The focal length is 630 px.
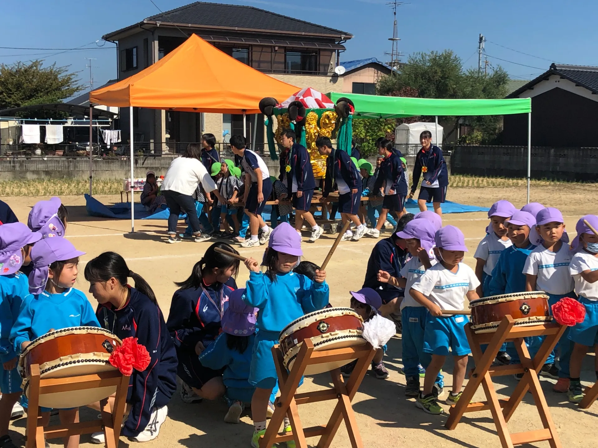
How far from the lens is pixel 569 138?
90.6ft

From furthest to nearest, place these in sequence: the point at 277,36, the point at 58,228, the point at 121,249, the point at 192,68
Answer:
the point at 277,36 → the point at 192,68 → the point at 121,249 → the point at 58,228

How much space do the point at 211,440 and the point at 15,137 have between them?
86.0 ft

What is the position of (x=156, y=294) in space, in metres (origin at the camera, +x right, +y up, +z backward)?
(-1.57, -0.77, -6.91)

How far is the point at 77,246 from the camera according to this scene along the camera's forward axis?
941 centimetres

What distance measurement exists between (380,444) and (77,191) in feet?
51.1

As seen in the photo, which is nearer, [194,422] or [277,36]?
[194,422]

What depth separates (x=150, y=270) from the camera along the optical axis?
8.05 m

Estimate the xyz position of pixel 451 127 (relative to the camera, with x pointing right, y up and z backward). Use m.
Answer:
(9.23, 5.87, -37.97)

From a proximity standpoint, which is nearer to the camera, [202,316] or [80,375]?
[80,375]

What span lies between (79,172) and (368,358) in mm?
20032

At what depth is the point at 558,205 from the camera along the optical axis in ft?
50.7

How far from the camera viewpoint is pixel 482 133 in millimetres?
35438

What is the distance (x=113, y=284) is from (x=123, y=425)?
0.83 metres

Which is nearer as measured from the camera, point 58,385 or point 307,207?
point 58,385

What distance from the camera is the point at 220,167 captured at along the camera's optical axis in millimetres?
10500

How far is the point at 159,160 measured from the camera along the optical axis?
22859mm

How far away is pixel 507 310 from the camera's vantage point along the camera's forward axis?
11.3 ft

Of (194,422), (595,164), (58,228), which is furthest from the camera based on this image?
(595,164)

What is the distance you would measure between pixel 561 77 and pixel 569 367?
2591 centimetres

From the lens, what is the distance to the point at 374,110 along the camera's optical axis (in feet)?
39.9

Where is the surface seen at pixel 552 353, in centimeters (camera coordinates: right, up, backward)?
(193, -99, -479)

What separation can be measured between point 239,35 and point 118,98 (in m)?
19.8
